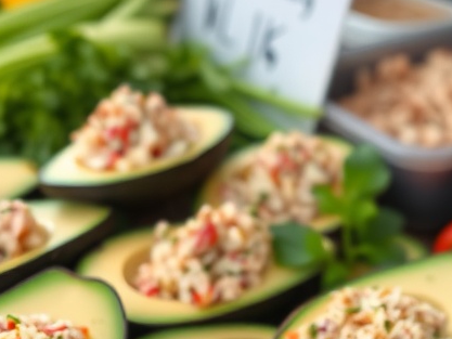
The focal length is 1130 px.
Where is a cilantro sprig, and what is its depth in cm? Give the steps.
Pixel: (353, 223)
Opposite edges: (302, 266), (389, 169)
Size in pixels = sqrt((389 - 302)^2 + (266 - 169)^2) = 130 px
True size: about 7.7 cm
Depth = focal length * true size / size in pixels = 1130 * 7.7 / 130 = 66.9 cm
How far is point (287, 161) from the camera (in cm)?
69.0
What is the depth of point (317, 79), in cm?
78.7
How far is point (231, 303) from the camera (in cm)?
61.6
